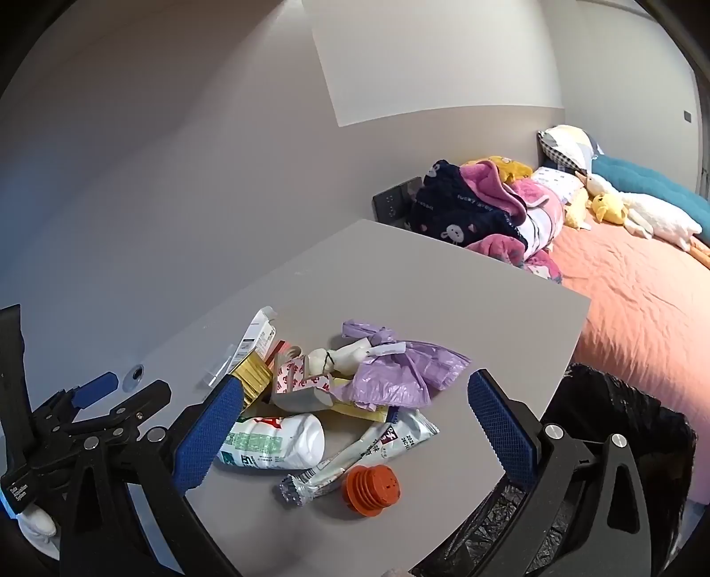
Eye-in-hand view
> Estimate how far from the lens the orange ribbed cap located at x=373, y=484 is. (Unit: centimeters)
16.0 centimeters
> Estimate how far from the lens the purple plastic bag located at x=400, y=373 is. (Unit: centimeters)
24.4 centimeters
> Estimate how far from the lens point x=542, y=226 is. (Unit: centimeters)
63.4 centimeters
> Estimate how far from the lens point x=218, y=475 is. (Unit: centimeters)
21.7 centimeters
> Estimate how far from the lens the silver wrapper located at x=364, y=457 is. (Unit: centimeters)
20.2 centimeters
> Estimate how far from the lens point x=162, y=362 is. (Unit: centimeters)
37.8 centimeters
